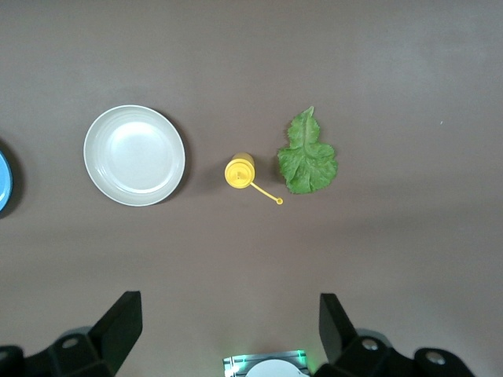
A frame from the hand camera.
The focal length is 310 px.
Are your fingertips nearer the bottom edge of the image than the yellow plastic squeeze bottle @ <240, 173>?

yes

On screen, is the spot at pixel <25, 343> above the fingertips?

no

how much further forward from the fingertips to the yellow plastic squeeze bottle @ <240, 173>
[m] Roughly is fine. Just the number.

0.31

